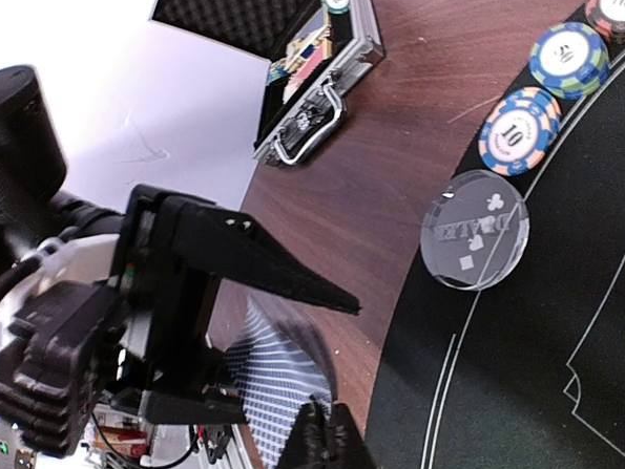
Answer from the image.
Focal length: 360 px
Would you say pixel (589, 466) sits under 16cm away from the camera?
Yes
